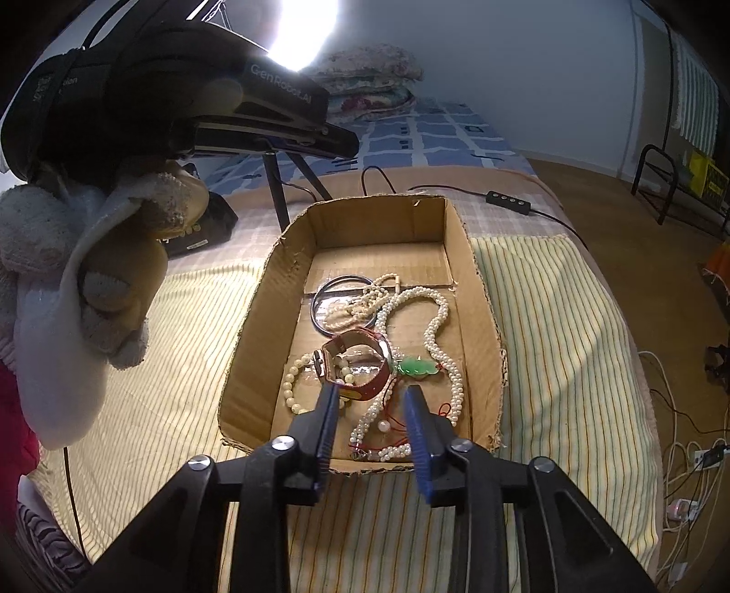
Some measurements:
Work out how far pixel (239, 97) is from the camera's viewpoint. about 6.1 centimetres
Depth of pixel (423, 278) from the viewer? about 28.0 centimetres
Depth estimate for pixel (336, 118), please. about 89.6 centimetres
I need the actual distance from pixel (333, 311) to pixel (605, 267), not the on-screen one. about 97.4 centimetres
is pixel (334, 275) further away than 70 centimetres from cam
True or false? false
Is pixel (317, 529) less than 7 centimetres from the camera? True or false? false
